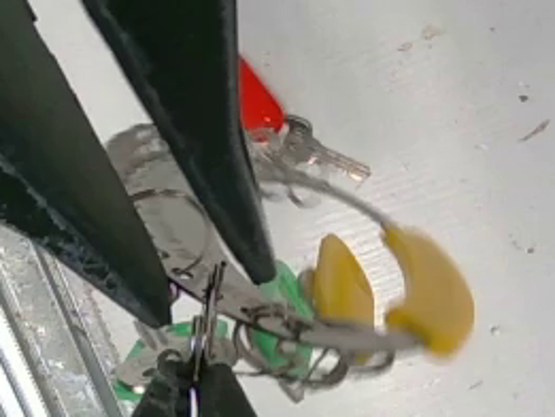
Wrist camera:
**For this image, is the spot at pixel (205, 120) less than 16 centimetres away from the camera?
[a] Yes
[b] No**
a

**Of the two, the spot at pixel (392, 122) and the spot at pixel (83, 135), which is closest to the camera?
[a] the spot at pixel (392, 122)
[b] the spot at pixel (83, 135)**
b

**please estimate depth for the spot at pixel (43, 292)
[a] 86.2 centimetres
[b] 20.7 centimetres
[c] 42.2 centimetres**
c

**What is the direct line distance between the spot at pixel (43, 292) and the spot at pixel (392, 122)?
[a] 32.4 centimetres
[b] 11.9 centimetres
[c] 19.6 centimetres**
c

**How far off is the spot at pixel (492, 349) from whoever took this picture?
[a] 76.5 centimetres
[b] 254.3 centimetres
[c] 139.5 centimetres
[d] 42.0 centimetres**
d

